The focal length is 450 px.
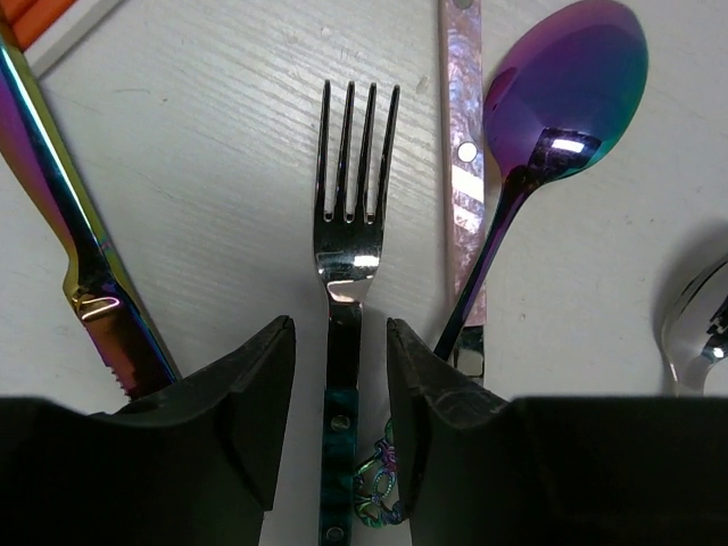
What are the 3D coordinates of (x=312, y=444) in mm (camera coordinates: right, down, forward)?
(-16, 63, 167)

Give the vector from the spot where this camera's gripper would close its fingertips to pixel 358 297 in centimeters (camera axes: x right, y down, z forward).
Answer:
(0.7, -1.0, 0.4)

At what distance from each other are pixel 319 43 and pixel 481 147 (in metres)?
0.062

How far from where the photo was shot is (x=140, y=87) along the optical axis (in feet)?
0.458

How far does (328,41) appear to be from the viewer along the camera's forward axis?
0.142 meters

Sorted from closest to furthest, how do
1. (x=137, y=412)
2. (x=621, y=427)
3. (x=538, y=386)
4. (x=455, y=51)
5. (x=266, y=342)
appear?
(x=621, y=427), (x=137, y=412), (x=266, y=342), (x=455, y=51), (x=538, y=386)

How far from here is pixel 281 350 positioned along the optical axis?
0.408 feet

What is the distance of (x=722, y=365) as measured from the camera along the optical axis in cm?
17.6

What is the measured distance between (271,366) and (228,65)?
0.316 ft

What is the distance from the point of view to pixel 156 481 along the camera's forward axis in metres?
0.055

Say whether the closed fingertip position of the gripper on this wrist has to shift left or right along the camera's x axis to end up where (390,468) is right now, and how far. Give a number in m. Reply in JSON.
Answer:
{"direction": "right", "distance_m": 0.019}

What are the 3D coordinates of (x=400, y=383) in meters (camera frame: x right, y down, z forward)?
(0.010, 0.024, 0.101)

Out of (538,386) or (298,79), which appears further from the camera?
(538,386)

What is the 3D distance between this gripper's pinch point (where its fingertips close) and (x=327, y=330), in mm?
11

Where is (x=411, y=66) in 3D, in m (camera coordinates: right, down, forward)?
(0.018, -0.069, 0.145)

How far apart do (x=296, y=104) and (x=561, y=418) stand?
134 mm

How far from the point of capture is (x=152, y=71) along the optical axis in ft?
0.456

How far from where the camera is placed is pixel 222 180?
5.79 inches

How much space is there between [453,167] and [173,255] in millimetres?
98

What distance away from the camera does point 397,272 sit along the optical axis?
15.8 centimetres

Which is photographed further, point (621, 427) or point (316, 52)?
point (316, 52)

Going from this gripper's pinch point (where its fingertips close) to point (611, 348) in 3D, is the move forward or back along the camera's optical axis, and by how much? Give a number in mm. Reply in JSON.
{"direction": "forward", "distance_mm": 21}

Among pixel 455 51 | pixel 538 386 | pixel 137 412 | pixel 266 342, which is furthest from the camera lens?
pixel 538 386

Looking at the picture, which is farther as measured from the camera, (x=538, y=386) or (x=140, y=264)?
(x=538, y=386)

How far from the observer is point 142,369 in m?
0.151

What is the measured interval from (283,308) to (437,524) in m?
0.099

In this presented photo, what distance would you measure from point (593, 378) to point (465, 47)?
0.426 ft
